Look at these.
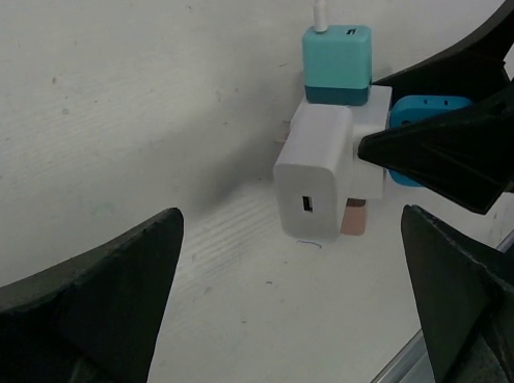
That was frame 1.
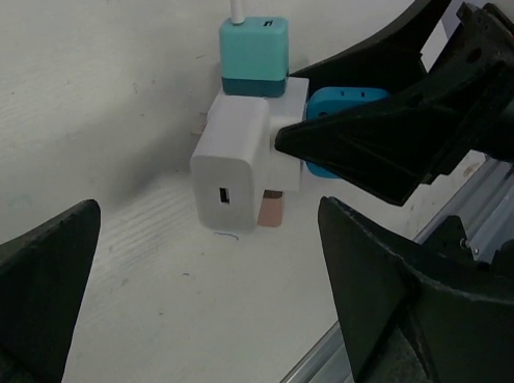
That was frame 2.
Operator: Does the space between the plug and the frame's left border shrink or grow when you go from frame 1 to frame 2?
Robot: shrink
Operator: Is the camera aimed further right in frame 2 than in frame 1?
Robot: yes
